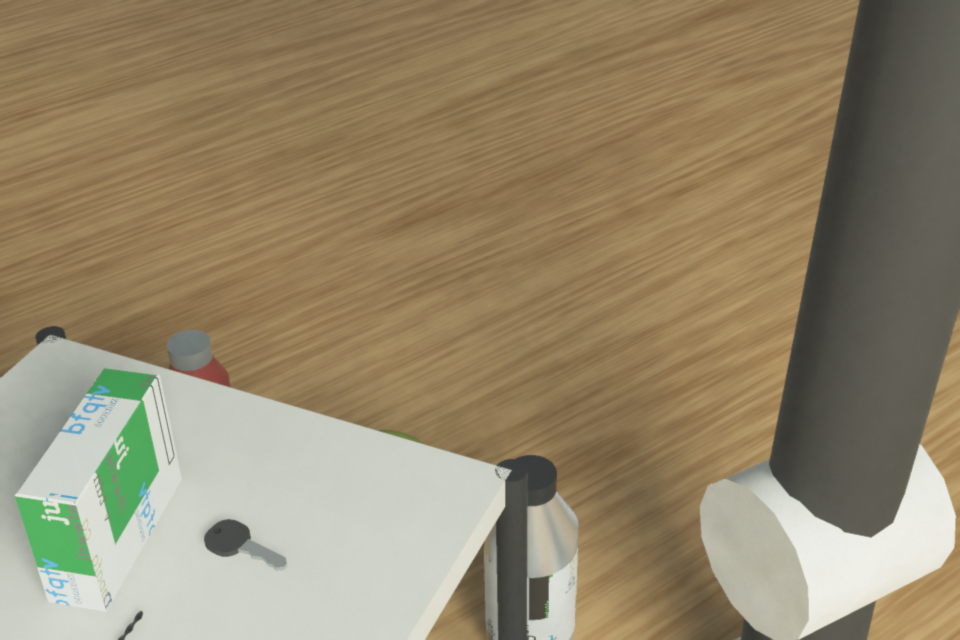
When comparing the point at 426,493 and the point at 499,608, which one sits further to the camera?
the point at 499,608

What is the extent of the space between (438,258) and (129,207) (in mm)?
316

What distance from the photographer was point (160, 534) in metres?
0.651

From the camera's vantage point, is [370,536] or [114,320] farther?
[114,320]

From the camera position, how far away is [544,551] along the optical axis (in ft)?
2.576

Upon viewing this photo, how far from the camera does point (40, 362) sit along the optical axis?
76.0 centimetres

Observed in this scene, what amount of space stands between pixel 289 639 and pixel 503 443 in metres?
0.433

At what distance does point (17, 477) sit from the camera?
0.685 meters

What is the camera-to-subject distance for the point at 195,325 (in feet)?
3.746

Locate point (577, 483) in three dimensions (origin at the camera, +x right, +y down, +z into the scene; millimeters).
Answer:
(71, 120, 980)

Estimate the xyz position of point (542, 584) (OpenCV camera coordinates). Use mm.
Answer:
(37, 158, 798)

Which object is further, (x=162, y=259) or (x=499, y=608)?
(x=162, y=259)

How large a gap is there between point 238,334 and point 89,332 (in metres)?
0.128

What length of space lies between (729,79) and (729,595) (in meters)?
0.892

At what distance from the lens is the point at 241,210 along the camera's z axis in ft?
4.222

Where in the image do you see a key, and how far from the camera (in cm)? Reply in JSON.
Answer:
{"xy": [240, 542], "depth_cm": 64.1}

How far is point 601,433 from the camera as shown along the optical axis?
102.2 cm

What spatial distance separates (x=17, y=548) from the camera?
646 millimetres
